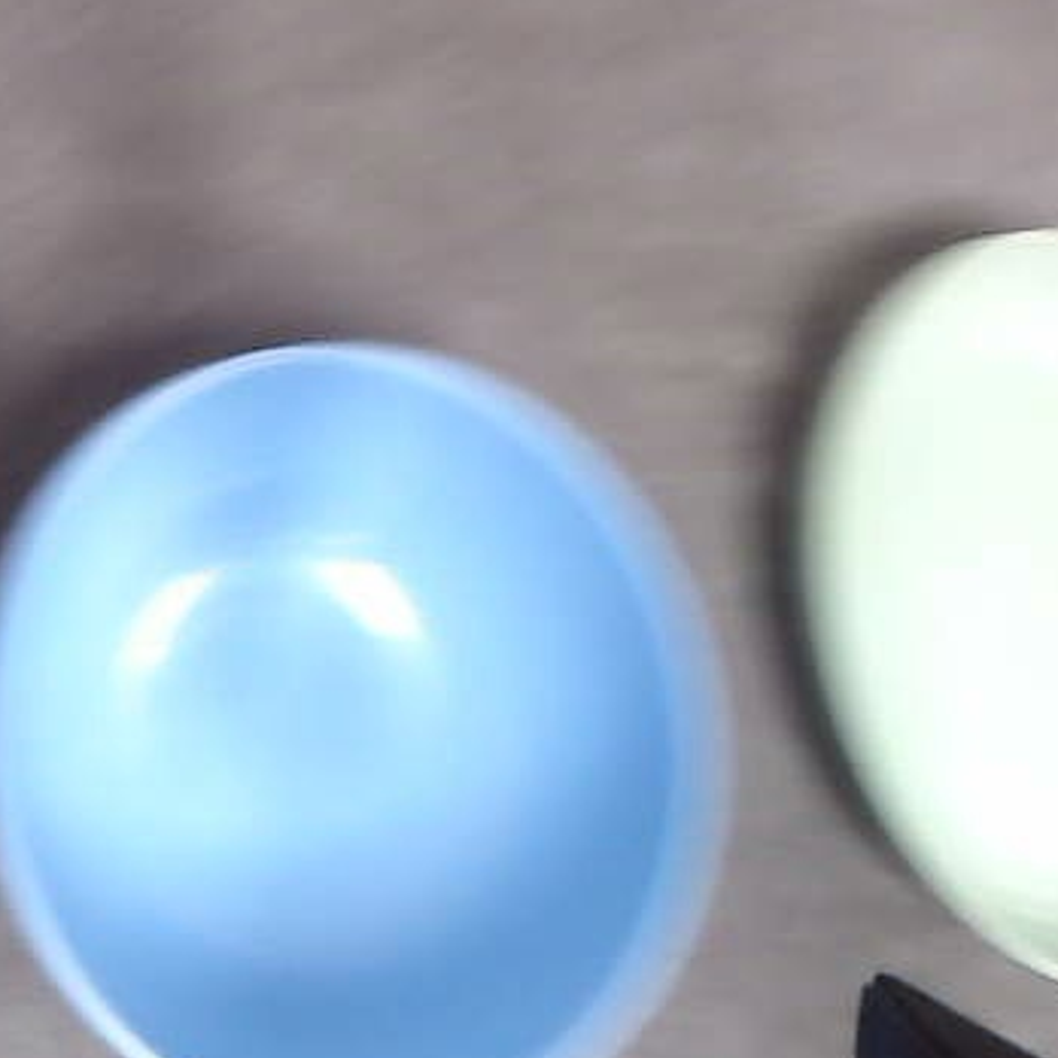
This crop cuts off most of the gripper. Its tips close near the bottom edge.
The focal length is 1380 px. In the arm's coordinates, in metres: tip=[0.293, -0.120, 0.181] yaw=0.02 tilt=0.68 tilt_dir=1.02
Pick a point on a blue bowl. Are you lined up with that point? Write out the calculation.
Blue bowl: at (354, 728)
Where the gripper would land if it went straight down: (50, 999)
Offset right in the image: about 0.059 m
Offset up in the image: about 0.055 m
Image right, in the arm's axes = (cos(yaw), sin(yaw)) = (cos(0.02), sin(0.02)) = (1.000, 0.020)
Image up, in the arm's axes = (-sin(yaw), cos(yaw)) = (-0.020, 1.000)
Move = offset right * image right + offset up * image up = 0.059 * (1.000, 0.020) + 0.055 * (-0.020, 1.000) = (0.058, 0.056) m
Target = tip + move = (0.293, -0.120) + (0.058, 0.056) = (0.351, -0.064) m
Distance to move = sqrt(0.058^2 + 0.056^2) = 0.081 m
Lined up (within 0.02 m)? 0.081 >= 0.02, so no
